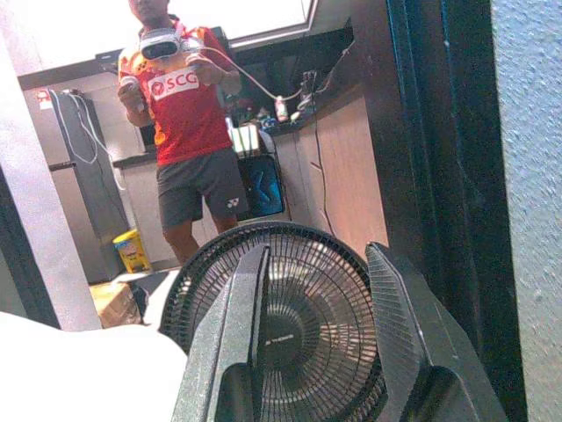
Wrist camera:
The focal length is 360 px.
From where the picture was taken, the surface at [251, 338] is about 2.8 inches away.
Seen from the camera, the surface at [525, 233] lies at a depth of 8.4 inches.
In this image, the depth of the surface at [190, 35] is roughly 52.9 inches.
Between the surface at [198, 345] and the surface at [341, 296], the more distant from the lens is the surface at [341, 296].
The range from the camera to the surface at [235, 349] is 2.7 inches.
